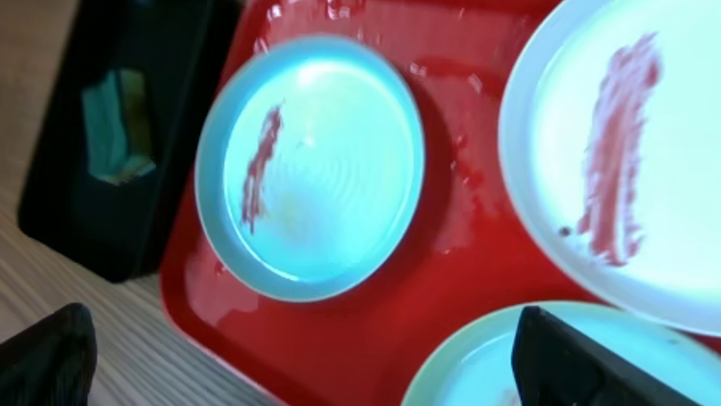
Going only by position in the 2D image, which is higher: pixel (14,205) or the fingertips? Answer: pixel (14,205)
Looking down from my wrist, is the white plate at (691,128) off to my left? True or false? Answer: false
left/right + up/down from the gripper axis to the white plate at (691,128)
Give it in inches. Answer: right: 7.5, then down: 1.1
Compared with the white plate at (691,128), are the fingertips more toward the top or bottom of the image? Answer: bottom
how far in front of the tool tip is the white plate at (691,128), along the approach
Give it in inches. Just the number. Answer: 6.4
